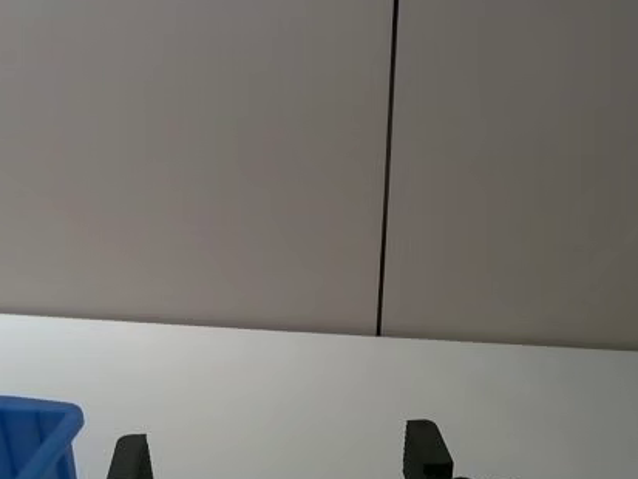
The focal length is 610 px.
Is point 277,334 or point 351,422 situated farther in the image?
point 277,334

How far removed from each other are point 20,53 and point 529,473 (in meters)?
0.541

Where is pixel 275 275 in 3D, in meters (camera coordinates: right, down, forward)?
(-0.043, 0.036, 0.590)

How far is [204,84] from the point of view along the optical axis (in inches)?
21.19

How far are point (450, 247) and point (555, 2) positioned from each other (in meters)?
0.209

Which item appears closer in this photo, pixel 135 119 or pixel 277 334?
pixel 135 119

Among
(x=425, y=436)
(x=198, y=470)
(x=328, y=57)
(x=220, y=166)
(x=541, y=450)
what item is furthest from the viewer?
(x=220, y=166)

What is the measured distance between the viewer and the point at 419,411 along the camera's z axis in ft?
1.547

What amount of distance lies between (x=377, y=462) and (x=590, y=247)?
0.909ft

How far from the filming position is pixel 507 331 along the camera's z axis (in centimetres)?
58.5

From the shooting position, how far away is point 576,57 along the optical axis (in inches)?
19.75

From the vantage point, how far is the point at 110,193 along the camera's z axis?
1.896 feet

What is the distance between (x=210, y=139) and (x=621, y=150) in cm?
34.3

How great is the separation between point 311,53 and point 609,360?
0.373 m

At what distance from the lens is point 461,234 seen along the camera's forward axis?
55.8 cm

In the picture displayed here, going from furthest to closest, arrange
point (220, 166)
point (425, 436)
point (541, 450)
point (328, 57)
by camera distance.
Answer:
point (220, 166), point (328, 57), point (541, 450), point (425, 436)

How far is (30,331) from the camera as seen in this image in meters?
0.581

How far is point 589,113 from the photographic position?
513mm

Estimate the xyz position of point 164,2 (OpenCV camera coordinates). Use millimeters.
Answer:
(-131, -200, 520)

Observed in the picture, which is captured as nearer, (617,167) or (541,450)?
(541,450)

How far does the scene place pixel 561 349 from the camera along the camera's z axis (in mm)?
571

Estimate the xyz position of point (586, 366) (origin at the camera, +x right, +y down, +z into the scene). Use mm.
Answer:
(231, 111, 542)

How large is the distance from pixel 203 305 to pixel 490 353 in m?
0.279
